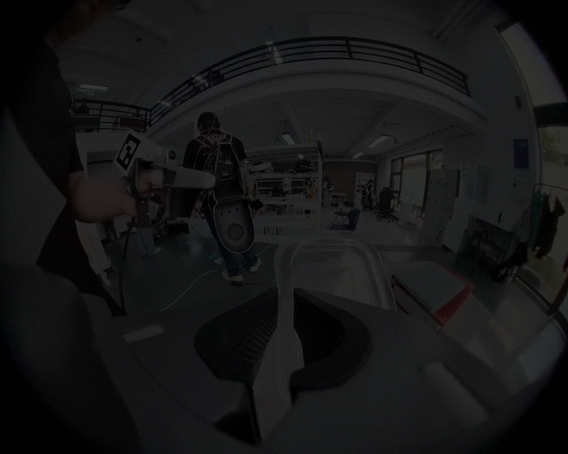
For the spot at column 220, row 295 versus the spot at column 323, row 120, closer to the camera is the spot at column 220, row 295.
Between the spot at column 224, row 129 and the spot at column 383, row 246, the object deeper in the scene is the spot at column 224, row 129.
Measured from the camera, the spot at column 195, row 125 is 1.87 m away.
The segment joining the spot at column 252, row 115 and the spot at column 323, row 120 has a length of 1.69 m.
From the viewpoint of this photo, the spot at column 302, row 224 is 2.19 m away.
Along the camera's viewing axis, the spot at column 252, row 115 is 2.48 m out.
